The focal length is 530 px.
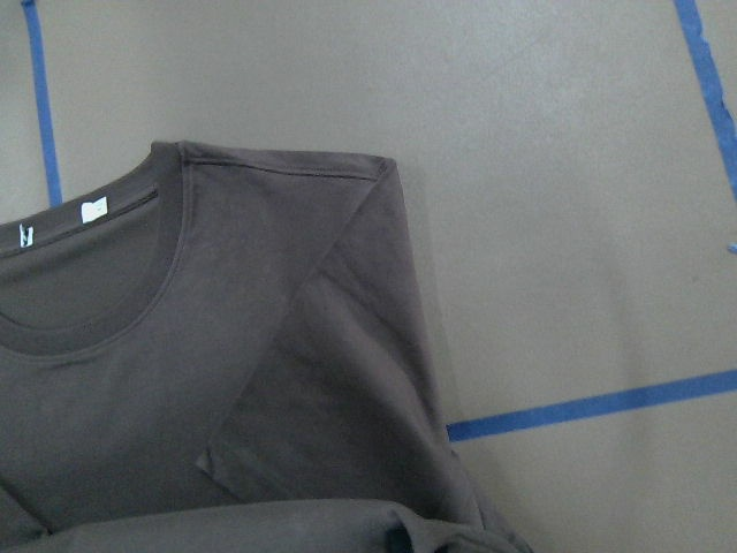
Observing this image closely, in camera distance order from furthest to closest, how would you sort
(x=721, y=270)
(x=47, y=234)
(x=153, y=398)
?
(x=47, y=234) > (x=153, y=398) > (x=721, y=270)

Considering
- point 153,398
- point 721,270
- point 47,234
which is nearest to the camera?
point 721,270

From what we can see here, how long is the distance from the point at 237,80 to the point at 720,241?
293 millimetres

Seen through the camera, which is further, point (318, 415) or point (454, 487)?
point (318, 415)

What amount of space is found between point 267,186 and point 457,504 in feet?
0.691

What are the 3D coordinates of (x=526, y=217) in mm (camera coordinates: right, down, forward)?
(86, -32, 292)

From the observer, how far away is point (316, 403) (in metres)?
0.303

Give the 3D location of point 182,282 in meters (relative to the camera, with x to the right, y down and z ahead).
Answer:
(-0.117, 0.005, 0.332)

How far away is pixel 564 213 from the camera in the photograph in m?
0.288

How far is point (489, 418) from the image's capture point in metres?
0.284

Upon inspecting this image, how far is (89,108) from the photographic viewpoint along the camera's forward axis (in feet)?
1.197

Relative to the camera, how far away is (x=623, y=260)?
0.279m

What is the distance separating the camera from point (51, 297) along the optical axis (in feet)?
1.159

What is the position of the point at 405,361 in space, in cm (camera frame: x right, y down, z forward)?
(2.0, 4.7, 29.2)

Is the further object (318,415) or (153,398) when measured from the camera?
(153,398)

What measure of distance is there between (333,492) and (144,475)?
120 millimetres

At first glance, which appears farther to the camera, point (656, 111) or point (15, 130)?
point (15, 130)

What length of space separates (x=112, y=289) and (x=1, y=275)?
8.9 centimetres

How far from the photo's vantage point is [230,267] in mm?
325

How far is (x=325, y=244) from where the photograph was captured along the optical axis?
1.022 ft

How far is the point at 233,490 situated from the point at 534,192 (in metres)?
0.241

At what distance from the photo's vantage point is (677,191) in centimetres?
27.7
